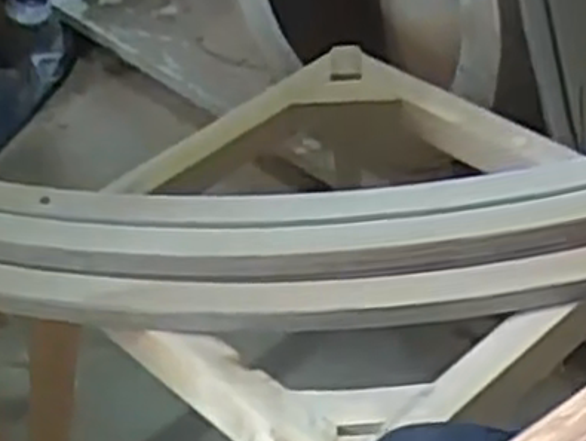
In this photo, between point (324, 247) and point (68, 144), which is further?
point (68, 144)

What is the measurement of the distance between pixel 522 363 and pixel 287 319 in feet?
0.65

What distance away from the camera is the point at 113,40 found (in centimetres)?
183.8

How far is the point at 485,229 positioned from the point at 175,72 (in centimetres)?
97.2

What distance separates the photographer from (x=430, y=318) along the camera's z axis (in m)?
0.86

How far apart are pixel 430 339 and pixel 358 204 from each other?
0.14 meters

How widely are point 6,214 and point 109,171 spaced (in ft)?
2.97

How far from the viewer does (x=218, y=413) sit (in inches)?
33.17

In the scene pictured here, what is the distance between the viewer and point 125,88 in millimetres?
1917

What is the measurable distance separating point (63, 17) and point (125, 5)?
0.427 feet

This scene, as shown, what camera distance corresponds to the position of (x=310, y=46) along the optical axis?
1.79 m

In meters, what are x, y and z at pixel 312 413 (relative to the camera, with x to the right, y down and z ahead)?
(0.015, 0.153, 0.810)

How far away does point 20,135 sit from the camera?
1816mm

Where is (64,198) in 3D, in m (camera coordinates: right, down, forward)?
(-0.207, -0.019, 0.940)

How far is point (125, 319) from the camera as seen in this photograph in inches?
34.73

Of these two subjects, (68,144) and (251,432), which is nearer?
(251,432)

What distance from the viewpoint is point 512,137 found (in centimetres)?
106.3

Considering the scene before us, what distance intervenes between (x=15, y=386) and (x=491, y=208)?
0.76 meters

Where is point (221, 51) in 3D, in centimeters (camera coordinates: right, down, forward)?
(-12.1, -28.4, 178.1)

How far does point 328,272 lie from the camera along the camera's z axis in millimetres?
877
